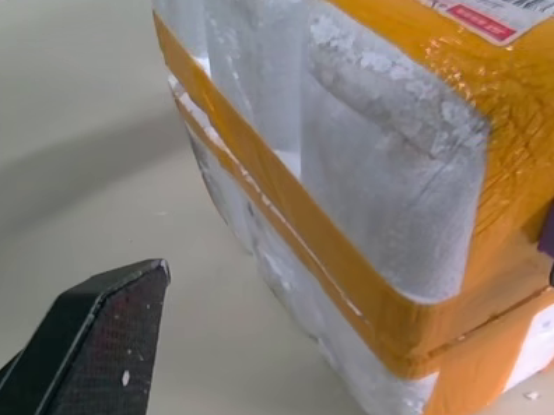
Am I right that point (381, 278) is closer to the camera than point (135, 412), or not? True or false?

false

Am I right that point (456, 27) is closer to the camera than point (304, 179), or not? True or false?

true

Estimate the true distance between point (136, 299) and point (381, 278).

About 10.6 cm.

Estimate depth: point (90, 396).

Roughly 6.8 cm from the viewpoint.

